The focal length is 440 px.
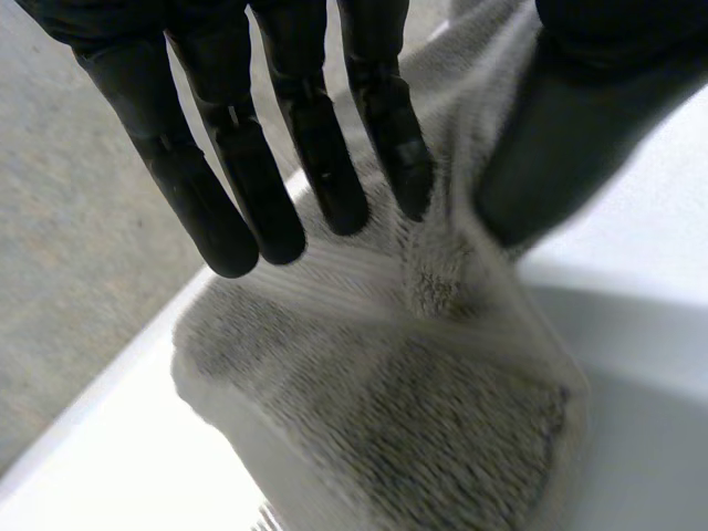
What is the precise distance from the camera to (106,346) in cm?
57.2

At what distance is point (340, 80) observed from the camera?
686mm

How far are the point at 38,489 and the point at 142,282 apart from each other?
0.873 feet

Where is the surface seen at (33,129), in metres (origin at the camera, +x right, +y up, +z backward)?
(-0.385, 0.167, -0.515)

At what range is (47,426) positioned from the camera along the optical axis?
1.800ft

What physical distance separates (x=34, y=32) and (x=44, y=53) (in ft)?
0.08

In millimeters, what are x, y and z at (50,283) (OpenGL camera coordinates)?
(-380, -18, -537)

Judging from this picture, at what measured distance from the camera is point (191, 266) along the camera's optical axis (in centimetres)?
61.1

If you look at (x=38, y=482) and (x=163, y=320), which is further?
(x=163, y=320)

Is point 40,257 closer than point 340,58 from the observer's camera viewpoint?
Yes

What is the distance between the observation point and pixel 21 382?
1.749 ft

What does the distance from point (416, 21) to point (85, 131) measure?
54.6 centimetres

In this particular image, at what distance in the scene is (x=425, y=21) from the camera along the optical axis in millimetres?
746

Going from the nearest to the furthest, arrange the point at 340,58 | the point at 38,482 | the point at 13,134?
the point at 38,482 → the point at 13,134 → the point at 340,58

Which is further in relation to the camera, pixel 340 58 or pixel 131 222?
pixel 340 58

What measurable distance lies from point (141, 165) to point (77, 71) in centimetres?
12.8

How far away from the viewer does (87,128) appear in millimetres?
539

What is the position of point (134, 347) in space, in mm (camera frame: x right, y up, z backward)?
(-279, -100, -545)

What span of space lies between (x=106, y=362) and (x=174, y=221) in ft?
0.68

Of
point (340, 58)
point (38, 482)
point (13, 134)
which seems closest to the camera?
point (38, 482)

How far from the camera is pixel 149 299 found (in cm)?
59.0

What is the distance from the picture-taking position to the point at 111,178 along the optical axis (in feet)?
1.82

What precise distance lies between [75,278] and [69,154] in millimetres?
155
